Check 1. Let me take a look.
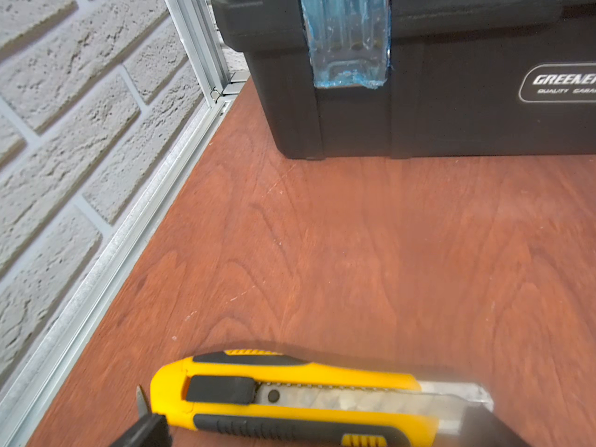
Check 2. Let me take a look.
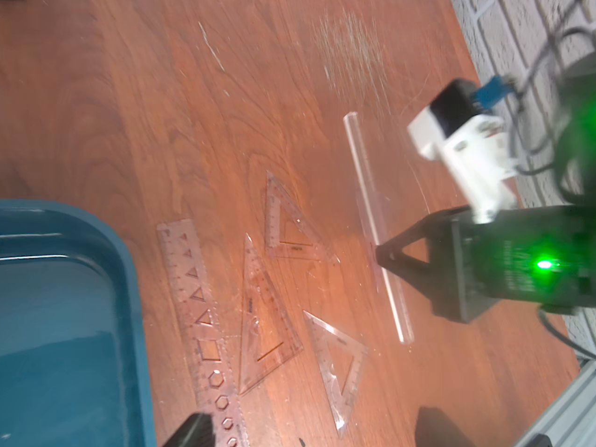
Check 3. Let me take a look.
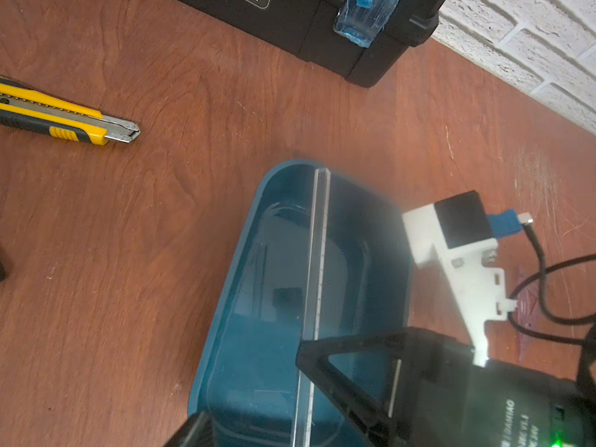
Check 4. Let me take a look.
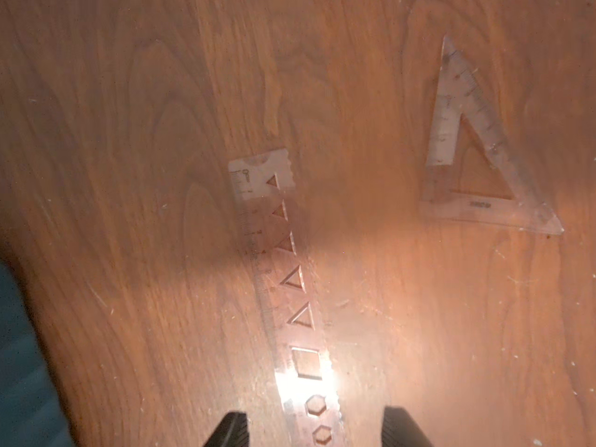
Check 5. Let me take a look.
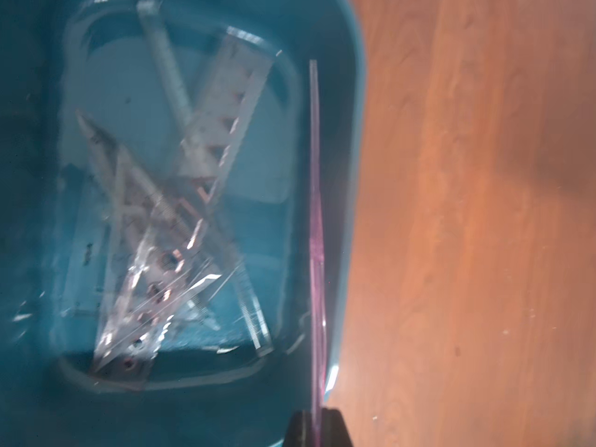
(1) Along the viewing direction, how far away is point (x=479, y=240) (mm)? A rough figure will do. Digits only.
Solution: 296
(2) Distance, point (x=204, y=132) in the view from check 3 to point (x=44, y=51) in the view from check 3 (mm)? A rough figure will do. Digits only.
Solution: 150
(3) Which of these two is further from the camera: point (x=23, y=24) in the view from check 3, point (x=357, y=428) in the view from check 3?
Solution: point (x=23, y=24) in the view from check 3
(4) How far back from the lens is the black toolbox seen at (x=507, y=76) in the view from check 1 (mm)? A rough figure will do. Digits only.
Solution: 179
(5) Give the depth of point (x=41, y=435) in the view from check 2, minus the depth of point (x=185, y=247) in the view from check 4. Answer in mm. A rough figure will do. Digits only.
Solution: 41
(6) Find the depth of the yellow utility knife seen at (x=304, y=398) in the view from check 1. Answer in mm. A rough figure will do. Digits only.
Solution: 138
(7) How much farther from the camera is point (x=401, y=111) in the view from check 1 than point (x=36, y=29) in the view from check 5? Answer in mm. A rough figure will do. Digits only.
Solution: 52
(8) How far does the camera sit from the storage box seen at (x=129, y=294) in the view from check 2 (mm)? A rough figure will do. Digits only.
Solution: 202
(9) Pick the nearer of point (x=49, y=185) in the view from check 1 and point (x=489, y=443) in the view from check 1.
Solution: point (x=489, y=443) in the view from check 1
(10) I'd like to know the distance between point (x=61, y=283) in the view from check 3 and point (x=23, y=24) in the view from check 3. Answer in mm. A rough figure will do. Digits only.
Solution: 231
